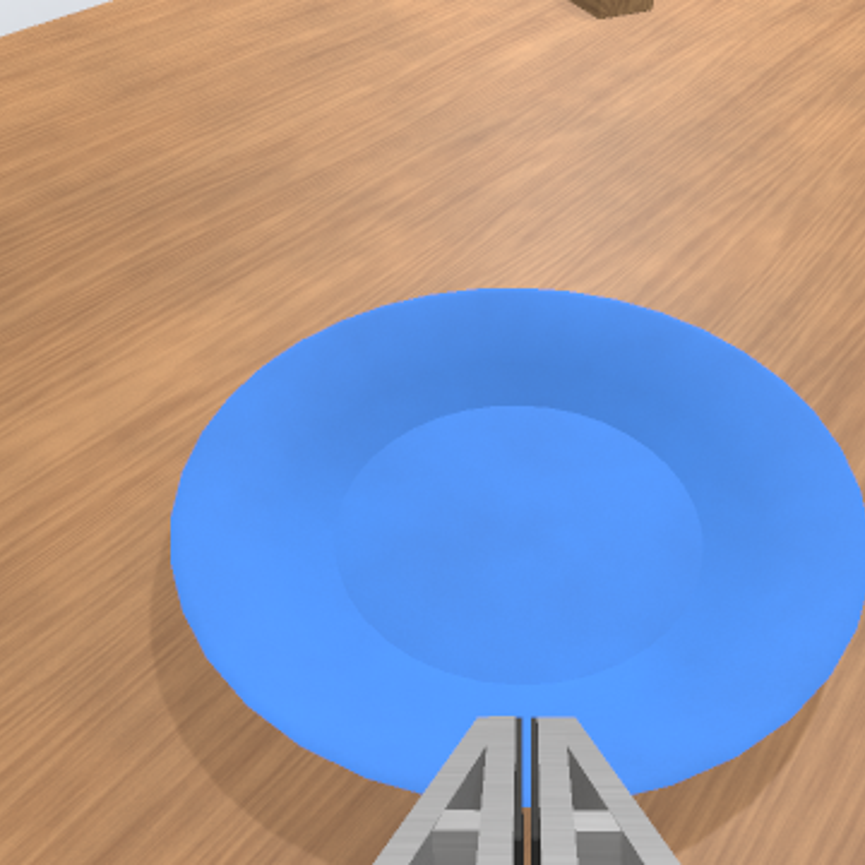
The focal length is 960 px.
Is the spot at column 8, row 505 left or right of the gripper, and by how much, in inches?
Best guess: 5.7 in to the left.
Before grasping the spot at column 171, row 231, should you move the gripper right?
No
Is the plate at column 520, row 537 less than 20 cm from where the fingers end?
Yes
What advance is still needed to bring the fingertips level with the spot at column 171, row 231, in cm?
26.9 cm from the fingertips.
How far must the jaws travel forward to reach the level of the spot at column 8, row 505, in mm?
Roughly 145 mm.
